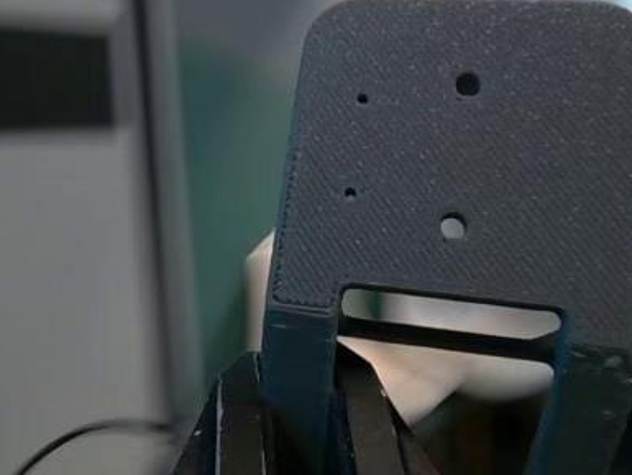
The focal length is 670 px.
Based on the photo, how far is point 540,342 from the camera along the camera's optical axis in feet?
0.32

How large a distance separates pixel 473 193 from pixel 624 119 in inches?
0.82

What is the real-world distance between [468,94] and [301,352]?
0.04 meters

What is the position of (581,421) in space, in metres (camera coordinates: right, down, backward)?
(0.033, 0.023, -0.087)

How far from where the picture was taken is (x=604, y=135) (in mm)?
91

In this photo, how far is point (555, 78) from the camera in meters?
0.09

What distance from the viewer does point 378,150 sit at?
0.304 feet

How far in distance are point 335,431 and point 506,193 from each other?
3.8 cm

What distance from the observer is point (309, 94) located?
0.10 meters

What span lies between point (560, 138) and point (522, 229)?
0.042 ft

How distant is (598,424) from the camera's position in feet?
0.29

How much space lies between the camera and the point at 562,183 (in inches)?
3.57

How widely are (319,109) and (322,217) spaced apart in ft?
0.05

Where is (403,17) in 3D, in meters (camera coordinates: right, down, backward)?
(0.012, -0.031, -0.096)

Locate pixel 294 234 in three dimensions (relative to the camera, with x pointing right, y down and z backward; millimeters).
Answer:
(-3, 0, -91)

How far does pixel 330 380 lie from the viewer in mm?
88

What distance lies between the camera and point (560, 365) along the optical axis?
88 mm
